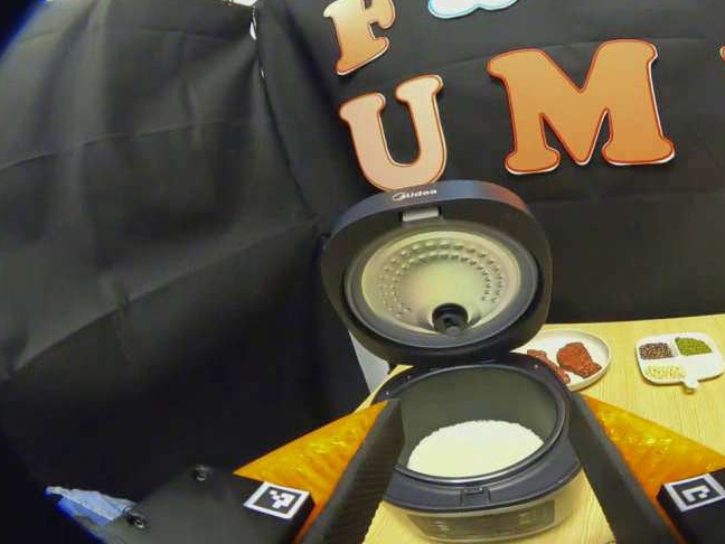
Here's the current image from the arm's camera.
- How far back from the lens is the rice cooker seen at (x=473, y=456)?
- 37.9 cm, roughly.
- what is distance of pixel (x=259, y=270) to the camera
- Maybe 97.1 cm.
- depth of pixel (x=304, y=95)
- Pixel (x=304, y=95) sits about 99.1 cm away.
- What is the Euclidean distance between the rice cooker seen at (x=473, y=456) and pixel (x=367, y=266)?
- Looks like 29.5 cm.
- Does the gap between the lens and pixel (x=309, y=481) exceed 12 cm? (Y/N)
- N
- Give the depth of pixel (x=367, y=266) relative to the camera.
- Pixel (x=367, y=266) sits about 36.5 cm away.
